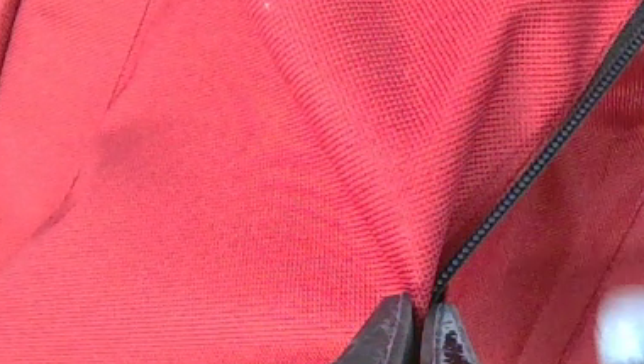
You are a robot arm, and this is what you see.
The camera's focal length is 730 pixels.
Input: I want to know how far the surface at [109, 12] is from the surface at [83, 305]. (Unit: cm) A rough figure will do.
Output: 12 centimetres.
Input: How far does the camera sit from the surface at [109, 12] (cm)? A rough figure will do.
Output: 29 centimetres.
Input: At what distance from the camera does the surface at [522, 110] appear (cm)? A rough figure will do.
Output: 15 centimetres.
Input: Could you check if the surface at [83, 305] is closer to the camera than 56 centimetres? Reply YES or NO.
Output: YES.
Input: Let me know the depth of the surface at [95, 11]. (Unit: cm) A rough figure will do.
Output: 30 centimetres.
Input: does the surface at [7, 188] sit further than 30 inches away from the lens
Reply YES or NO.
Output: NO.
